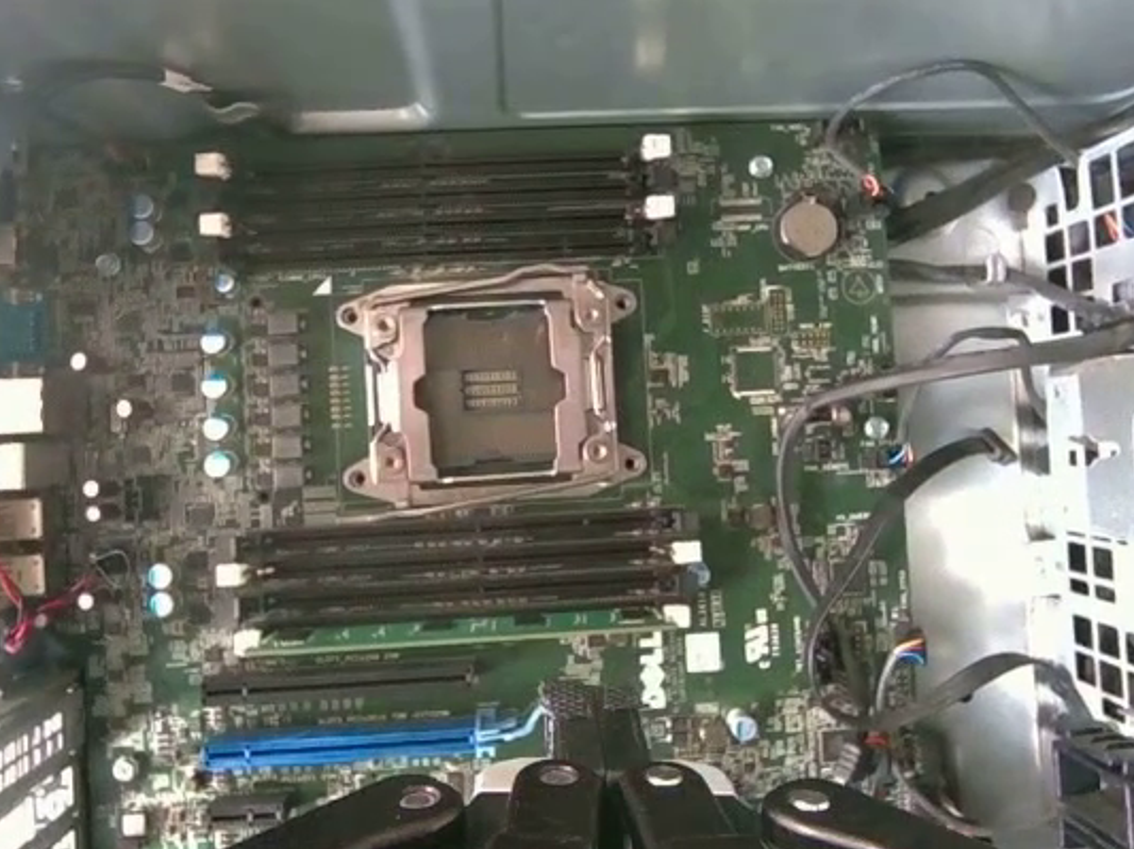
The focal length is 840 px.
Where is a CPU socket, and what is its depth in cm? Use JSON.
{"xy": [492, 390], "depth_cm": 28.9}
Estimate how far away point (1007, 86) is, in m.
0.276
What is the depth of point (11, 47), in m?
0.219
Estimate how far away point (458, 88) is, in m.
0.265
